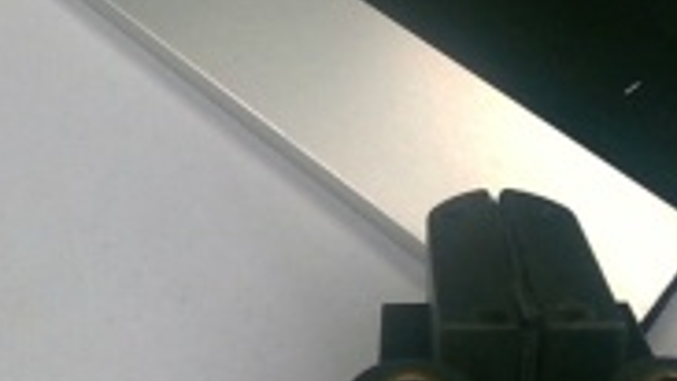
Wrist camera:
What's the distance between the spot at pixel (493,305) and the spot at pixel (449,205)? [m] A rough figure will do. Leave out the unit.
0.02
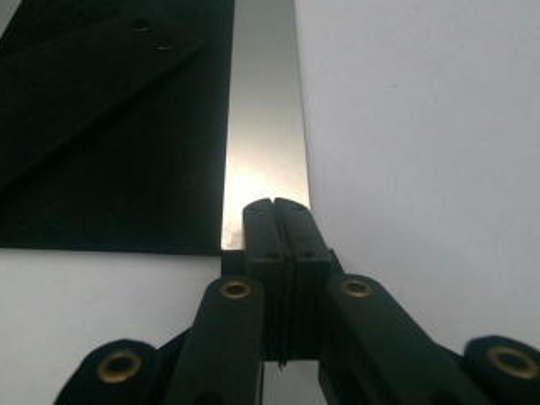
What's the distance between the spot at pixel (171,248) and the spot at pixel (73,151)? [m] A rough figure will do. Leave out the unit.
0.05
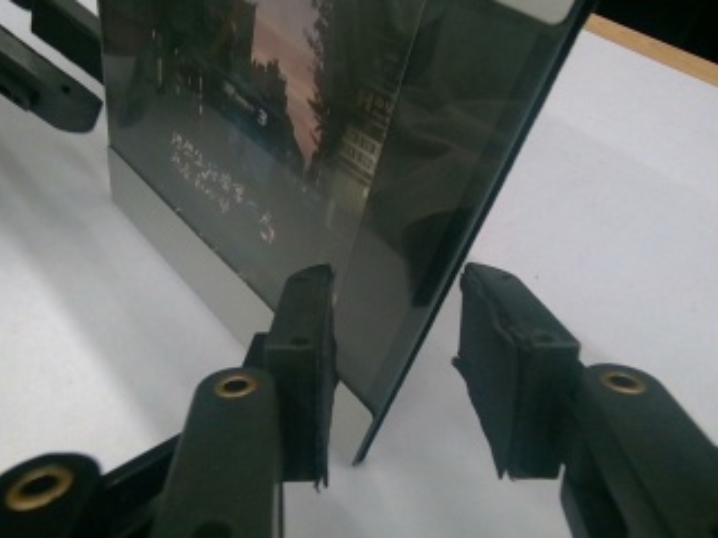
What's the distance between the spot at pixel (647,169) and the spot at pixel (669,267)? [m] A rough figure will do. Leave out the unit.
0.07
